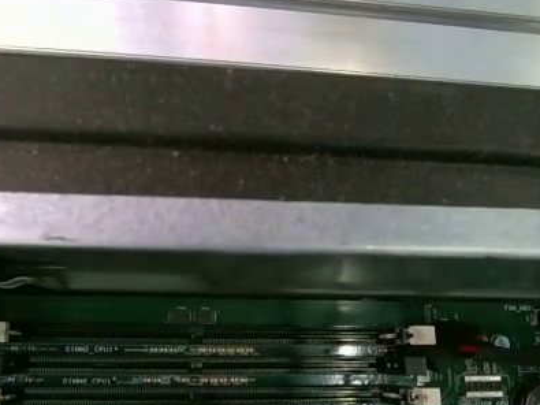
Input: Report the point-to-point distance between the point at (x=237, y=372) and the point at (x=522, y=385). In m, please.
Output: 0.110 meters
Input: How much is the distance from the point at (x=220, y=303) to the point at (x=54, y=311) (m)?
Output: 0.059 meters
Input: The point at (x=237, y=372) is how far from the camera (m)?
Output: 0.190 meters
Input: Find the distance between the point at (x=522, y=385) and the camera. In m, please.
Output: 0.211 meters
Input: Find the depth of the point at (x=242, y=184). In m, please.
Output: 0.053 meters
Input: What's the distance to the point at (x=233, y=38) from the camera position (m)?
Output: 0.249 meters
